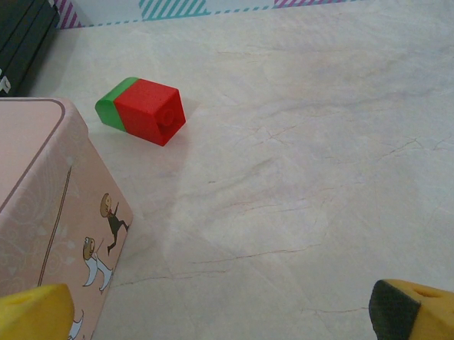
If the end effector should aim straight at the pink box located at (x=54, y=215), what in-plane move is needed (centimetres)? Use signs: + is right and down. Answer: (-6.7, -0.8)
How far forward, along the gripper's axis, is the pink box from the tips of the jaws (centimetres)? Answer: 3.5
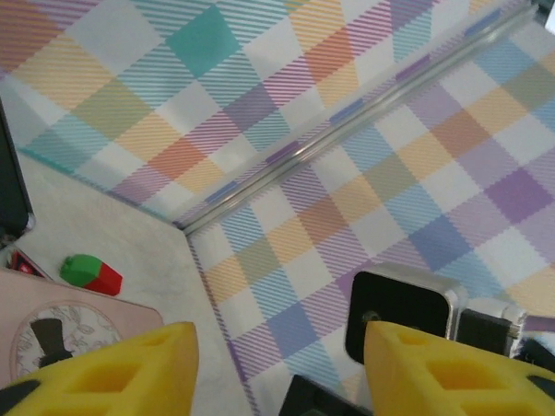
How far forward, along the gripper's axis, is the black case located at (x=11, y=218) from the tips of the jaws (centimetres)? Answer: 22.7
